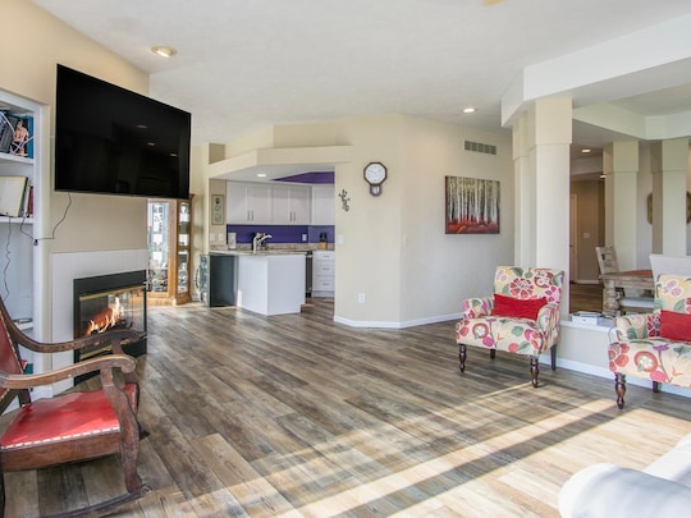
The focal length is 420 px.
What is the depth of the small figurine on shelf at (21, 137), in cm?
291.6
